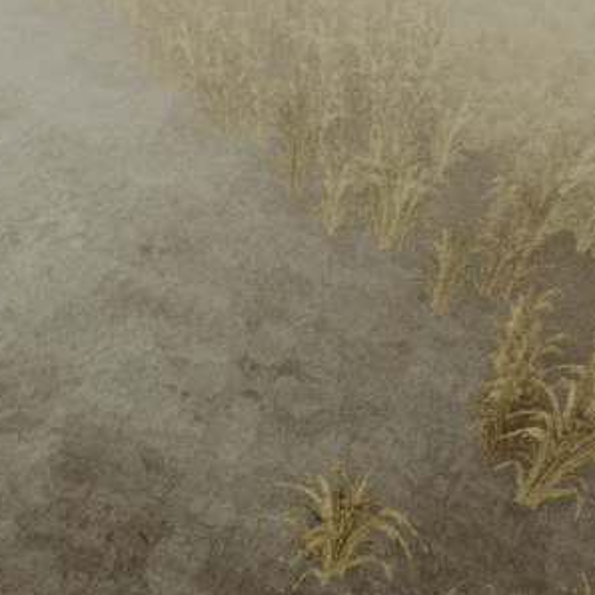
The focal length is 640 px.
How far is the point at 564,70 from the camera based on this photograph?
35.4 ft

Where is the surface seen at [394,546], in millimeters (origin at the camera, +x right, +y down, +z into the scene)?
(896, 2274, 5878)

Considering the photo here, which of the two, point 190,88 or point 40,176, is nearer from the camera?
point 40,176

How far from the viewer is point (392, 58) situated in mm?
9074

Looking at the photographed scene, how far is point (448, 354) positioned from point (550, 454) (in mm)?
2064

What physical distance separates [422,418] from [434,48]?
5.61 meters

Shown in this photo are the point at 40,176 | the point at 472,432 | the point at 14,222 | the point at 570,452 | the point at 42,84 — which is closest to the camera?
the point at 570,452

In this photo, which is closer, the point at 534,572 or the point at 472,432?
the point at 534,572

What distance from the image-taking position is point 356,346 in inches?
290

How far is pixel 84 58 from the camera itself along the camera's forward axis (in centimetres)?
1123

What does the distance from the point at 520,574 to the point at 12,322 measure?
19.4ft

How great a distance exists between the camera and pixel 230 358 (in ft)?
23.6

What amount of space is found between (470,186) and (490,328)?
2689 mm

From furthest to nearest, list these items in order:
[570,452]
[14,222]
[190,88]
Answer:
[190,88]
[14,222]
[570,452]

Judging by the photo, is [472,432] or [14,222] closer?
[472,432]

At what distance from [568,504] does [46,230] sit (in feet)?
22.7

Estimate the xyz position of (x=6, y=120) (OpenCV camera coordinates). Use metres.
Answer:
(-4.45, -2.72, 9.93)

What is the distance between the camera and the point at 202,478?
625 centimetres

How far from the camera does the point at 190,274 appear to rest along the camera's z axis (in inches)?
315

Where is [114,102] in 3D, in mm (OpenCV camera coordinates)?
(-2941, -3156, 10390)

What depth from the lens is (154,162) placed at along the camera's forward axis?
9429 mm

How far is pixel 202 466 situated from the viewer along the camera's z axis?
6.33 meters

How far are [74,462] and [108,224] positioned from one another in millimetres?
3400
